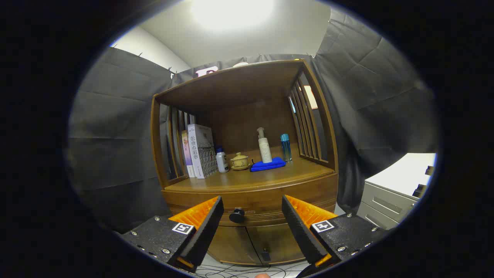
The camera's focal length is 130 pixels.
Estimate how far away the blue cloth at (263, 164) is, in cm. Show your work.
Actual size ≈ 12.8 cm
Edges: (252, 166), (284, 161)
Size in the image = sqrt((284 - 252)^2 + (166 - 161)^2) = 32 px
Distance from the camera = focal length * actual size / size in the image = 130 * 12.8 / 32 = 52.0 cm
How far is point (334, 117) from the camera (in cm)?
94.9
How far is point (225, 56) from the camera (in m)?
2.019
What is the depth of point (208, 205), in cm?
12.0
